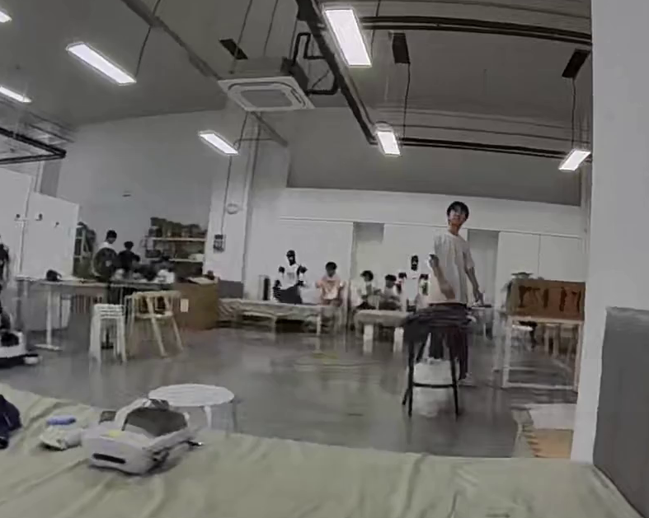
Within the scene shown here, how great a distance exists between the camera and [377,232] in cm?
752.8

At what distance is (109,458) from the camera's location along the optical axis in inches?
32.00

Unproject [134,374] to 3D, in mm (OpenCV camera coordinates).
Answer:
(-1715, 945, 3912)

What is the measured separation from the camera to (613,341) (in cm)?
85.7

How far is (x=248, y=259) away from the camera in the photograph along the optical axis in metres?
7.80

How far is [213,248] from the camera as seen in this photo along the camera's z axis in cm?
796.5

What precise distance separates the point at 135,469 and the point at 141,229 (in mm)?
8114

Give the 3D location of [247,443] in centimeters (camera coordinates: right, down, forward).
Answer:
(-19.7, 42.3, 105.4)

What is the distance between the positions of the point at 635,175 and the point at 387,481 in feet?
3.02

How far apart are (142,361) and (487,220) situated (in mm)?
5408

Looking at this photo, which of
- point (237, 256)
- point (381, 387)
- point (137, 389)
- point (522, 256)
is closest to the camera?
point (137, 389)

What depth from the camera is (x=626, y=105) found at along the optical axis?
1040 mm

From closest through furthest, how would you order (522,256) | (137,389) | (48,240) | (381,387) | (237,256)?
(137,389) → (381,387) → (48,240) → (522,256) → (237,256)

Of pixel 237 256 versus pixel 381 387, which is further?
pixel 237 256

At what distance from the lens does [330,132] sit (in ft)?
27.21

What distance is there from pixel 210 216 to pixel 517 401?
244.08 inches

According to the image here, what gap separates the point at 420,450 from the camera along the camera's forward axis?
2.41 m

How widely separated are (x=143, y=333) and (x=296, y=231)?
10.932 ft

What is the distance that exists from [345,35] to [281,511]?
4736mm

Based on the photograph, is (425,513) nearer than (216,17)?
Yes

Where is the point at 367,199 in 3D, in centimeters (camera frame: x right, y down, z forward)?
(68.6, -98.2, 774.8)

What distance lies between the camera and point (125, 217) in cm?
843.2

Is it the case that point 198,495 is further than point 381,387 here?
No
